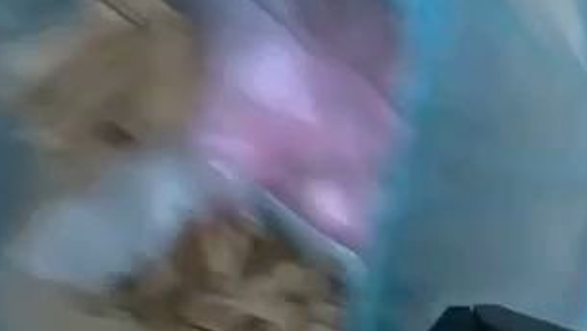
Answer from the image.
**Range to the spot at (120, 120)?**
0.267m

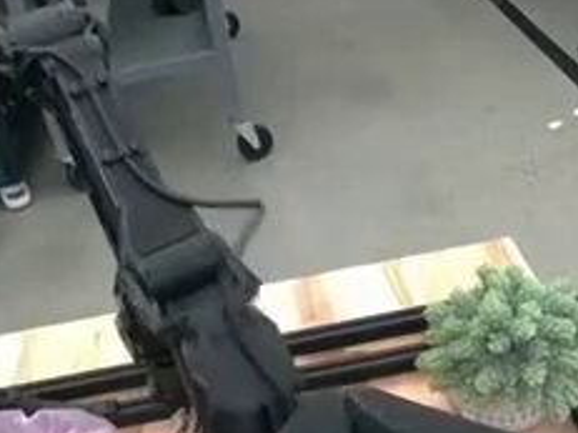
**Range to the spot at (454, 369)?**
0.699m

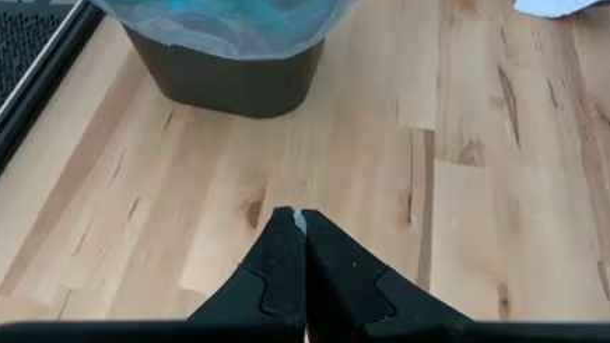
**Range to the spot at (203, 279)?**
0.329m

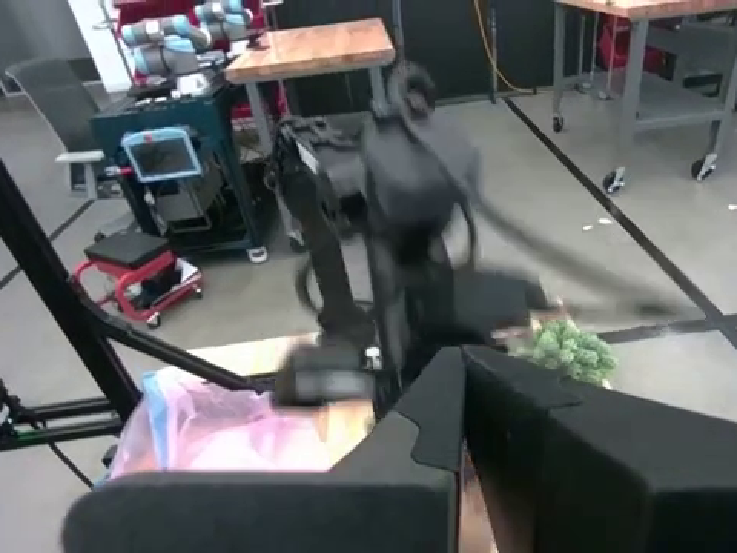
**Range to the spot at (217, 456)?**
0.727m

